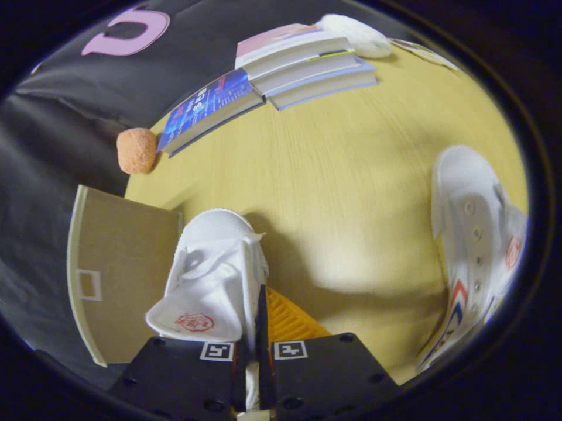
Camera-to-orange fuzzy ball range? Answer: 0.359 metres.
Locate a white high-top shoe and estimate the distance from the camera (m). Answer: (x=216, y=269), 0.127 metres
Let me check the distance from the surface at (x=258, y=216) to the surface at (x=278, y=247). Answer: 0.048 metres.
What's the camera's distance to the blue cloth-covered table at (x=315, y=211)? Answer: Not in view.
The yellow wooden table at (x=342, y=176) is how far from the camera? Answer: 0.186 metres.
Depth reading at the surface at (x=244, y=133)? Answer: 0.270 metres.
